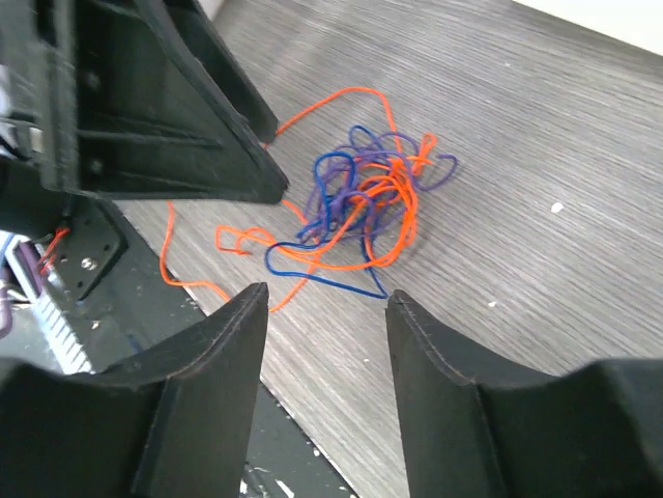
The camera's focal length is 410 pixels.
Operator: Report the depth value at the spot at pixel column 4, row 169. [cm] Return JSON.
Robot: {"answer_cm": 32.0}
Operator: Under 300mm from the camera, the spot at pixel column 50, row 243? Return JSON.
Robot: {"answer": false}
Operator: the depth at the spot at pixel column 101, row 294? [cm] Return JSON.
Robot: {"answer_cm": 33.9}
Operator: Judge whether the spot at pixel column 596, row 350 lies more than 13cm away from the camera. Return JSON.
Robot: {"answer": true}
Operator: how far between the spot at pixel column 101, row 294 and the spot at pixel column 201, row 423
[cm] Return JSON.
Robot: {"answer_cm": 31.1}
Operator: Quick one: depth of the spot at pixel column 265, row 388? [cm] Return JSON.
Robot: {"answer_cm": 25.9}
